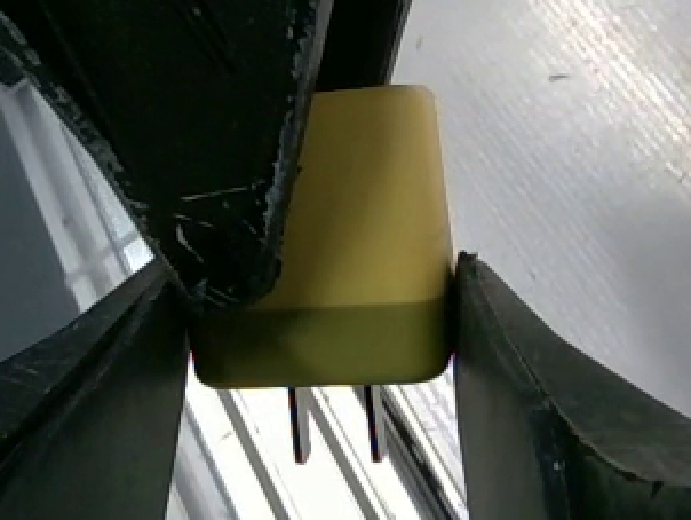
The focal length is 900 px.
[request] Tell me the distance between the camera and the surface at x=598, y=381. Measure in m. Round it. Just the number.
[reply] 0.09
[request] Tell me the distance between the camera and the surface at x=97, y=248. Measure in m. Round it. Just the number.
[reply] 0.39
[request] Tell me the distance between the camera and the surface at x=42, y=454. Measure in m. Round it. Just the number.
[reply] 0.08
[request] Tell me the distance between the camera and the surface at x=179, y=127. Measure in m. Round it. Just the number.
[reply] 0.12
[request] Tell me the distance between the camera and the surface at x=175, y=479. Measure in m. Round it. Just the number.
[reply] 0.34
